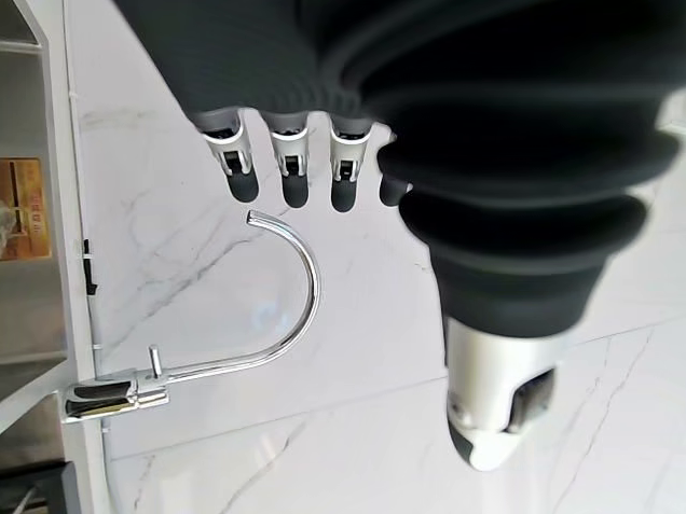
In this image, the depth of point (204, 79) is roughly 0.07 m.
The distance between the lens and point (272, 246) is 0.58 m.
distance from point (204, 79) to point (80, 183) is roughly 0.53 m
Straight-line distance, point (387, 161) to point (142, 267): 0.53 m.
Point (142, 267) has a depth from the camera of 0.50 m.
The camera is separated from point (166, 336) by 0.50 m.
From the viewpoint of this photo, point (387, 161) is 0.06 m away.
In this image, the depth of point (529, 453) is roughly 0.75 m.
